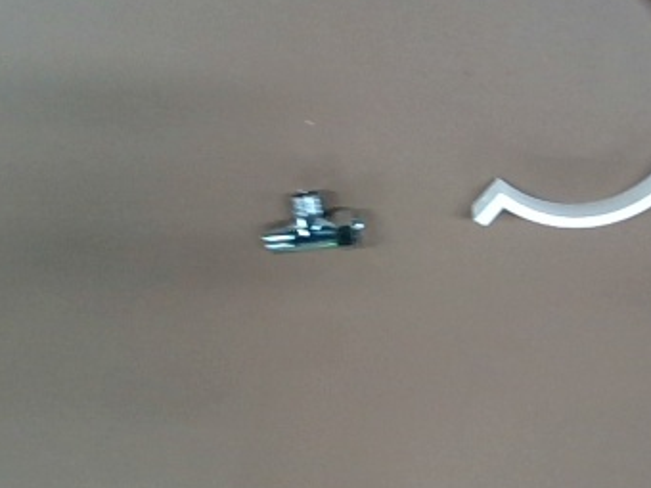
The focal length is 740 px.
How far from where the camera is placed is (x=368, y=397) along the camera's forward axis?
0.516 m

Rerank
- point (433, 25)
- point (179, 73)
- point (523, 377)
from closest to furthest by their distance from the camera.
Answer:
point (433, 25) → point (179, 73) → point (523, 377)

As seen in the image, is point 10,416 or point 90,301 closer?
point 90,301

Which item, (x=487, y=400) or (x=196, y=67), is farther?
(x=487, y=400)

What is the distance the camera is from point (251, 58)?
448 millimetres

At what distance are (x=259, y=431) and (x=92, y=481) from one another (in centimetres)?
13.4

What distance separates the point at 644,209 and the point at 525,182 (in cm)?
7.4

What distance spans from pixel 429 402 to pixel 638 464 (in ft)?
0.522

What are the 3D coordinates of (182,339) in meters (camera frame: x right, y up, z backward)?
(-0.095, -0.065, -0.518)

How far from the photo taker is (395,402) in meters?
0.516

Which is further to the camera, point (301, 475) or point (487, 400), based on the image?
point (301, 475)

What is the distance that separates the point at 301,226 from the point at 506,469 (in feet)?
0.765

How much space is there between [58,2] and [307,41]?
14.6 centimetres

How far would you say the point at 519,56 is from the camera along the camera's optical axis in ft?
1.400

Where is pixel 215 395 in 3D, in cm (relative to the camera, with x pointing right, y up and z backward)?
(-7.5, -10.5, -53.1)

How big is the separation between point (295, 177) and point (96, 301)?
0.533ft

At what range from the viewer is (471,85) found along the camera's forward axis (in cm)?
43.6

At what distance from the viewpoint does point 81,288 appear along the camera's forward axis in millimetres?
515

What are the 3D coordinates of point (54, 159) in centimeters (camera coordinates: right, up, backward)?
(-16.7, 5.3, -48.6)

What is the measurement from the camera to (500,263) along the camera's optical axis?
1.546 ft

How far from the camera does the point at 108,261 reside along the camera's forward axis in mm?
505

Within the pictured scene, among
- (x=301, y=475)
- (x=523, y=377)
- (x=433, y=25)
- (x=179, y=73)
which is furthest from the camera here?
(x=301, y=475)

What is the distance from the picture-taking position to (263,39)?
0.443 meters
